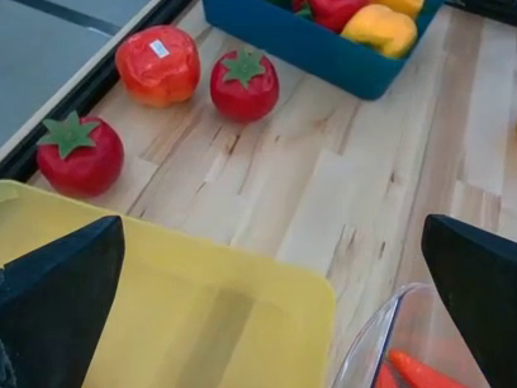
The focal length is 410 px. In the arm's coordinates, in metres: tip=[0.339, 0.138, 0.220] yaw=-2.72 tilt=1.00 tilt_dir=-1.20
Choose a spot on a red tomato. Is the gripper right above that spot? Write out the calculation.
Red tomato: pixel (245, 84)
Where the gripper would land: (226, 385)
Gap right in the picture ≈ 0.009 m
Gap up in the picture ≈ 0.230 m
Picture right, in the arm's axes = (cos(yaw), sin(yaw)) = (cos(-2.72), sin(-2.72)) = (-0.912, -0.409)
Picture up, in the arm's axes = (-sin(yaw), cos(yaw)) = (0.409, -0.912)
Move = gap right × picture right + gap up × picture up = 0.009 × (-0.912, -0.409) + 0.230 × (0.409, -0.912) = (0.086, -0.213) m
New position = tip + move = (0.339, 0.138) + (0.086, -0.213) = (0.425, -0.075) m
Length of the move = √(0.086² + (-0.213)²) = 0.230 m
Lined up (within 0.02 m)? 0.230 ≥ 0.02, so no
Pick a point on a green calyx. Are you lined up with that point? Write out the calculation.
Green calyx: pixel (70, 131)
Where the gripper would land: (226, 385)
Gap right in the picture ≈ -0.128 m
Gap up in the picture ≈ 0.164 m
Picture right, in the arm's axes = (cos(yaw), sin(yaw)) = (cos(-2.72), sin(-2.72)) = (-0.912, -0.409)
Picture up, in the arm's axes = (-sin(yaw), cos(yaw)) = (0.409, -0.912)
Move = gap right × picture right + gap up × picture up = -0.128 × (-0.912, -0.409) + 0.164 × (0.409, -0.912) = (0.184, -0.097) m
New position = tip + move = (0.339, 0.138) + (0.184, -0.097) = (0.523, 0.041) m
Length of the move = √(0.184² + (-0.097)²) = 0.208 m
Lined up (within 0.02 m)? 0.208 ≥ 0.02, so no
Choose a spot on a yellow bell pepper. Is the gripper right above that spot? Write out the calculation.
Yellow bell pepper: pixel (382, 28)
Where the gripper would land: (226, 385)
Gap right in the picture ≈ 0.148 m
Gap up in the picture ≈ 0.310 m
Picture right, in the arm's axes = (cos(yaw), sin(yaw)) = (cos(-2.72), sin(-2.72)) = (-0.912, -0.409)
Picture up, in the arm's axes = (-sin(yaw), cos(yaw)) = (0.409, -0.912)
Move = gap right × picture right + gap up × picture up = 0.148 × (-0.912, -0.409) + 0.310 × (0.409, -0.912) = (-0.008, -0.343) m
New position = tip + move = (0.339, 0.138) + (-0.008, -0.343) = (0.331, -0.205) m
Length of the move = √((-0.008)² + (-0.343)²) = 0.343 m
Lined up (within 0.02 m)? 0.343 ≥ 0.02, so no
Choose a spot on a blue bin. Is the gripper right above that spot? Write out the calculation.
Blue bin: pixel (342, 61)
Where the gripper would land: (226, 385)
Gap right in the picture ≈ 0.113 m
Gap up in the picture ≈ 0.294 m
Picture right, in the arm's axes = (cos(yaw), sin(yaw)) = (cos(-2.72), sin(-2.72)) = (-0.912, -0.409)
Picture up, in the arm's axes = (-sin(yaw), cos(yaw)) = (0.409, -0.912)
Move = gap right × picture right + gap up × picture up = 0.113 × (-0.912, -0.409) + 0.294 × (0.409, -0.912) = (0.017, -0.314) m
New position = tip + move = (0.339, 0.138) + (0.017, -0.314) = (0.356, -0.176) m
Length of the move = √(0.017² + (-0.314)²) = 0.314 m
Lined up (within 0.02 m)? 0.314 ≥ 0.02, so no
